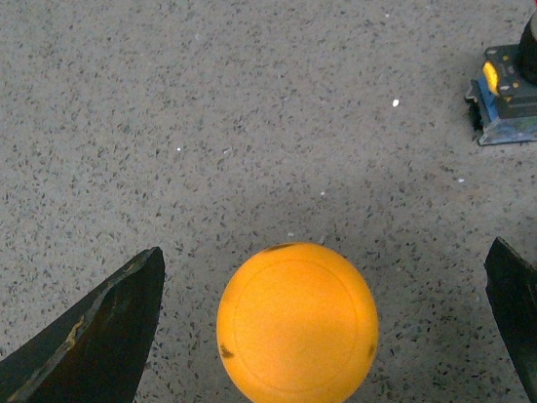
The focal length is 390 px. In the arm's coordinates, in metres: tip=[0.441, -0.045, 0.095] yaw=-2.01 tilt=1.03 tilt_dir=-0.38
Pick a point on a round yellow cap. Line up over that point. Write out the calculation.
Round yellow cap: pixel (296, 323)
Where the gripper would land: (316, 256)
Error right in the image ~ -0.005 m
Error up in the image ~ -0.018 m
Image right, in the arm's axes = (cos(yaw), sin(yaw)) = (cos(-2.01), sin(-2.01)) = (-0.425, -0.905)
Image up, in the arm's axes = (-sin(yaw), cos(yaw)) = (0.905, -0.425)
Move = error right * image right + error up * image up = -0.005 * (-0.425, -0.905) + (-0.018) * (0.905, -0.425) = (-0.014, 0.012) m
Goal = tip + move = (0.441, -0.045) + (-0.014, 0.012) = (0.427, -0.033) m
Length of the move = sqrt((-0.014)**2 + 0.012**2) = 0.018 m
Lined up already (within 0.02 m)? 0.018 < 0.02, so yes
